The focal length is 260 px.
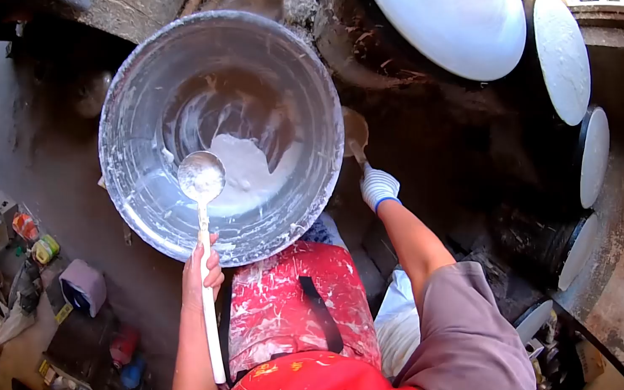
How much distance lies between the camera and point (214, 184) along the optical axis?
47.0 centimetres

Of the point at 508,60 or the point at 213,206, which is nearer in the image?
the point at 508,60

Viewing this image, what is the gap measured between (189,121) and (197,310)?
1.488 feet

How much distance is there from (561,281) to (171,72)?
146.9 cm

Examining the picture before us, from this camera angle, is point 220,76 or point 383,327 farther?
point 383,327

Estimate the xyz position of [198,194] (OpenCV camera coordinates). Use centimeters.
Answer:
(-22.0, -0.2, 46.7)

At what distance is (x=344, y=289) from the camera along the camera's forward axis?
22.47 inches

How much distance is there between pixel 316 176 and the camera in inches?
21.79

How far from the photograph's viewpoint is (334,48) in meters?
0.57

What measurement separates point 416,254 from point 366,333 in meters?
0.24

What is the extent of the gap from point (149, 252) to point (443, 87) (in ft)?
5.41

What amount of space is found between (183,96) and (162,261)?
1042mm

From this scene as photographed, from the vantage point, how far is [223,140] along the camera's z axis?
0.62 metres

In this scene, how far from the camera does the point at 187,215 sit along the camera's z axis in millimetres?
609

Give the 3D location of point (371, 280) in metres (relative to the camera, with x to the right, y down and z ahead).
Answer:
(0.266, 0.384, 1.097)

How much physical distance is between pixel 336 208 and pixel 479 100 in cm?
81.6

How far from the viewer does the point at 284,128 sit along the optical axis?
627mm

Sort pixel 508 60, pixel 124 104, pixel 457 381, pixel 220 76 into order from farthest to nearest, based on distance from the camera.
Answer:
pixel 220 76 > pixel 124 104 > pixel 508 60 > pixel 457 381

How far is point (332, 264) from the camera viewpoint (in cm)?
66.9

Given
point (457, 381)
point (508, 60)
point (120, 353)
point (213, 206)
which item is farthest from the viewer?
point (120, 353)

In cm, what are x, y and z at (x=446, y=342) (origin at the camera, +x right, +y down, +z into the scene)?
(13.4, 14.9, 20.4)

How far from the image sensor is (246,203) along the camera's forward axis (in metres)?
0.65

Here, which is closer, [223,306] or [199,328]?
[199,328]
